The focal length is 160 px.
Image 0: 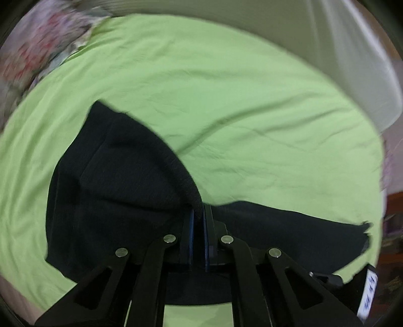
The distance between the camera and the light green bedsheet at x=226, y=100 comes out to 239 mm.
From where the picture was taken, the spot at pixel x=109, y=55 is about 223 mm away.
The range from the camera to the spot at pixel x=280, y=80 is 277 mm.
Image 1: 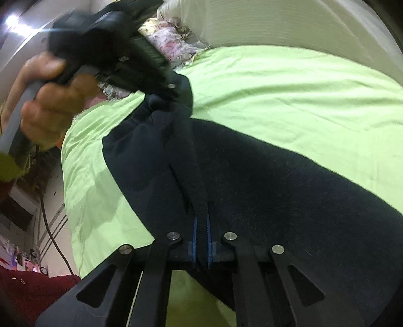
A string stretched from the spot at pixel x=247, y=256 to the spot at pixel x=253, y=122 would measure 178 mm.
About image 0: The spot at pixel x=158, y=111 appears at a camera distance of 229 mm.
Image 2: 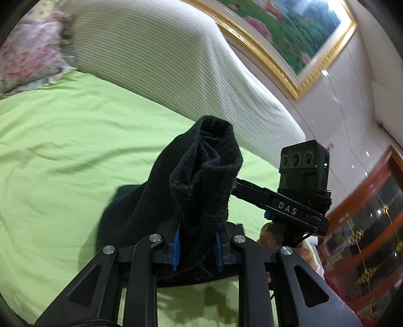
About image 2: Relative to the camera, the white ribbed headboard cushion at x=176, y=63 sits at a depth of 438 mm.
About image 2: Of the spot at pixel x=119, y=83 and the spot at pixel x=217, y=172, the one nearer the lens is the spot at pixel x=217, y=172.
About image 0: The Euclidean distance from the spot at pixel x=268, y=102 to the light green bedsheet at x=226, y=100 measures 90 mm.
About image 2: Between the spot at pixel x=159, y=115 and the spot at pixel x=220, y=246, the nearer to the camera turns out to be the spot at pixel x=220, y=246.
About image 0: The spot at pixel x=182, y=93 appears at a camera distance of 234 mm.
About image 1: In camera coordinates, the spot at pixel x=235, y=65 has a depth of 304 mm.
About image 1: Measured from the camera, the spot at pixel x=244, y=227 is 124 mm away.
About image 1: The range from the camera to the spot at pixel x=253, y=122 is 197 mm.
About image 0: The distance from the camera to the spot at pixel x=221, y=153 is 229 mm.
